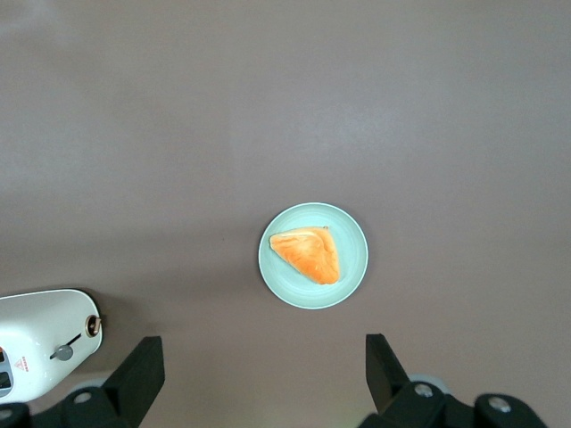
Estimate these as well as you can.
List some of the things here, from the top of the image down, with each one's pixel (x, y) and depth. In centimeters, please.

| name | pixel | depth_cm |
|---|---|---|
| triangular bread pastry | [312, 251] | 60.8 |
| light green plate | [288, 284] | 64.5 |
| white toaster | [45, 335] | 51.6 |

